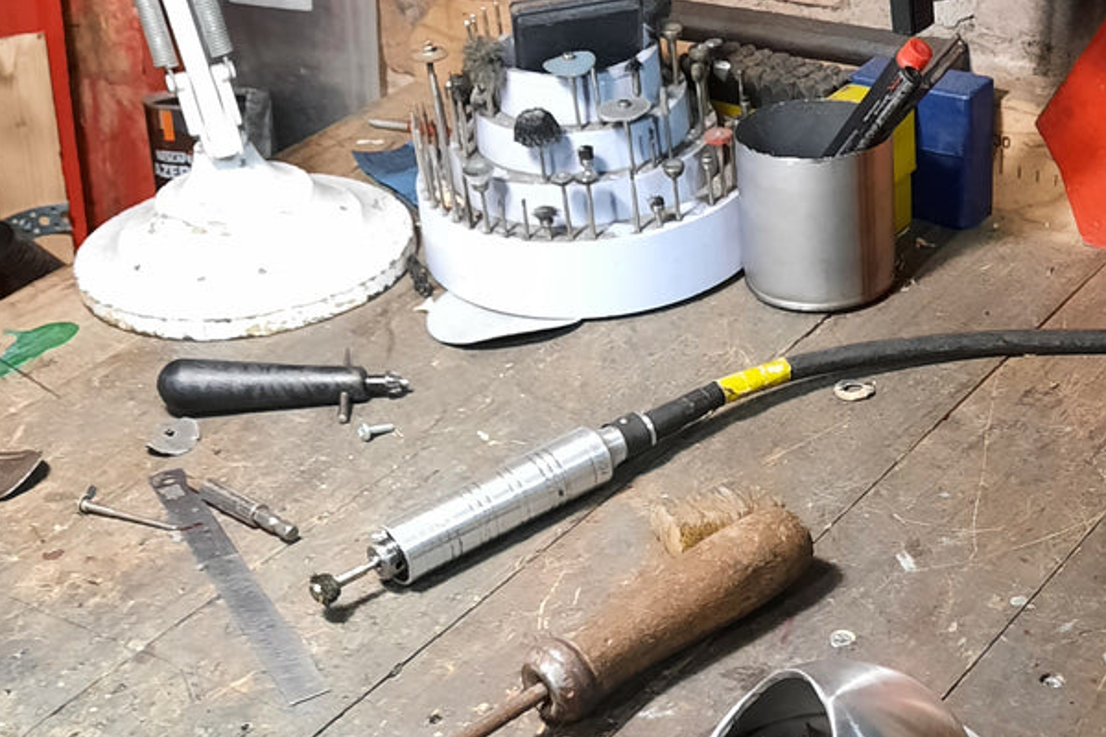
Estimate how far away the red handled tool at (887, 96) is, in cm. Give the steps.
Edge pixels: (951, 36), (832, 158)
Actual size across the line of sight ≈ 11.6 cm
Size in pixels = sqrt((951 - 832)^2 + (158 - 36)^2) = 170 px
Focal length ≈ 1850 px
Depth = focal length * actual size / size in pixels = 1850 * 11.6 / 170 = 126.2 cm
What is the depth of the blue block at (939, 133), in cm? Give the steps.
Edge pixels: (955, 69), (955, 229)
Actual size across the line of sight ≈ 11.9 cm
Size in pixels = 229 - 69 = 160 px
Depth = focal length * actual size / size in pixels = 1850 * 11.9 / 160 = 137.6 cm
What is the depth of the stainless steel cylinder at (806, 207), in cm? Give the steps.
Edge pixels: (816, 100), (816, 313)
Actual size across the line of sight ≈ 14.7 cm
Size in pixels = 313 - 100 = 213 px
Depth = focal length * actual size / size in pixels = 1850 * 14.7 / 213 = 127.7 cm
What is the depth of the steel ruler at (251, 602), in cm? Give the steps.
Edge pixels: (164, 470), (310, 699)
Actual size across the line of sight ≈ 15.7 cm
Size in pixels = sqrt((310 - 164)^2 + (699 - 470)^2) = 272 px
Depth = focal length * actual size / size in pixels = 1850 * 15.7 / 272 = 106.8 cm
